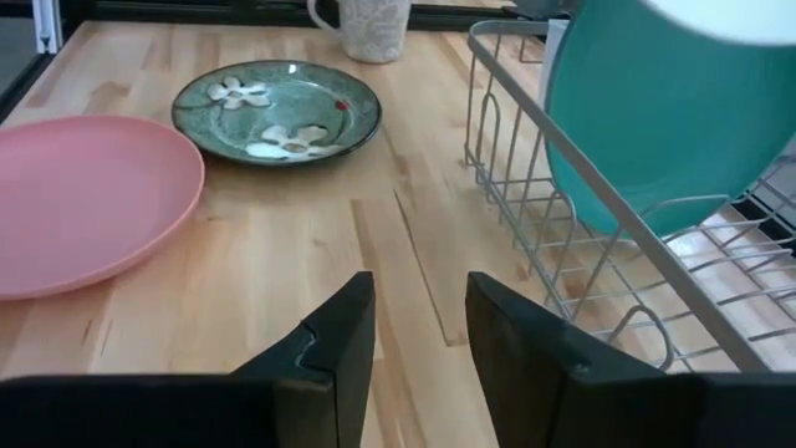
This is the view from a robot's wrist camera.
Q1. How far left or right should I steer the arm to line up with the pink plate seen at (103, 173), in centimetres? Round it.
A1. 27 cm left

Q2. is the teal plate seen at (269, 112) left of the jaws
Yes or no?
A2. yes

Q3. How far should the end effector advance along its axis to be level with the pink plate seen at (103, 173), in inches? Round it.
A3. 10 in

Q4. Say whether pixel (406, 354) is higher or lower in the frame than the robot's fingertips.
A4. lower

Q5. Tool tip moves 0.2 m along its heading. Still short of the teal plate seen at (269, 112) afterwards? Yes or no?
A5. yes

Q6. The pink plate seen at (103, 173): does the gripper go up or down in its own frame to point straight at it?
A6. down

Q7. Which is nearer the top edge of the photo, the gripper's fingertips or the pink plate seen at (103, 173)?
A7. the pink plate seen at (103, 173)

